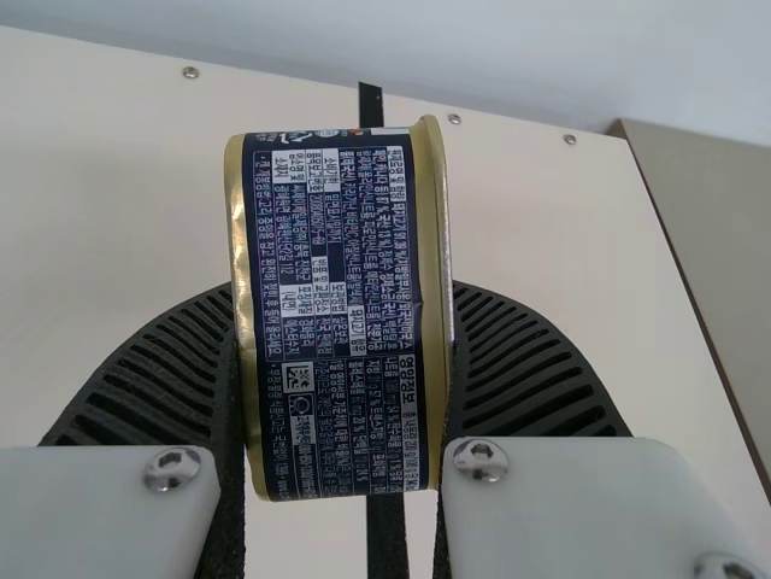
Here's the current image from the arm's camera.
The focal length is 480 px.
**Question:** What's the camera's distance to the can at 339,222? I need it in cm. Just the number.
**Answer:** 9.6

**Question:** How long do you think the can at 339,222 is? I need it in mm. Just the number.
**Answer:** 78

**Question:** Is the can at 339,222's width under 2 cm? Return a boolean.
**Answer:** false

